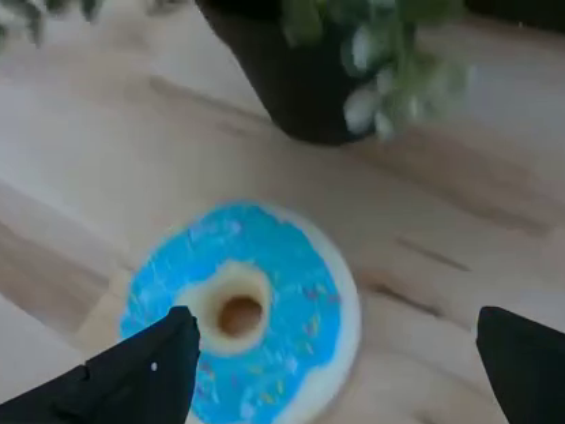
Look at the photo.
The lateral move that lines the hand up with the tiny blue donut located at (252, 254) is 2.6 cm to the left.
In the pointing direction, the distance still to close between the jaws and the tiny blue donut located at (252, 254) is 4.2 cm.
